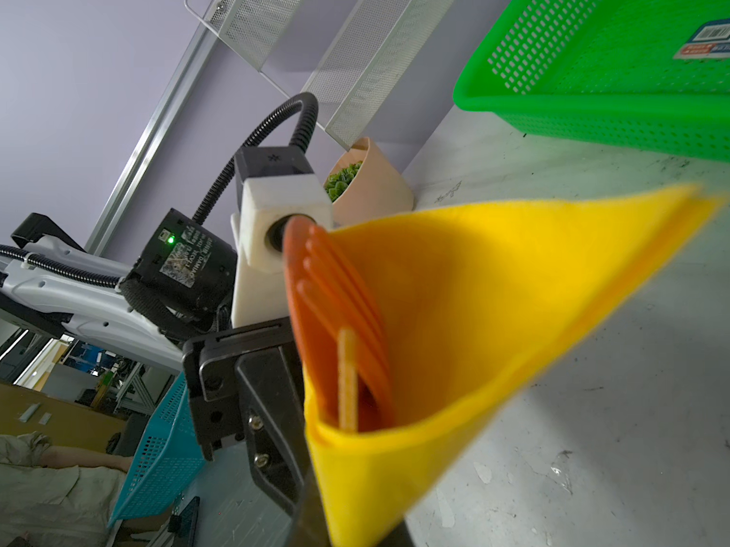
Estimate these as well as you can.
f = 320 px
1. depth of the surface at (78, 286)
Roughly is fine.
12 in
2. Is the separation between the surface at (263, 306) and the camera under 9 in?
yep
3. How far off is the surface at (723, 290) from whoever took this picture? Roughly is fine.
9 in
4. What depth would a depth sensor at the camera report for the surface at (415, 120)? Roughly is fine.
26 in
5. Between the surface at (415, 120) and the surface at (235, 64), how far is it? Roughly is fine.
13 in
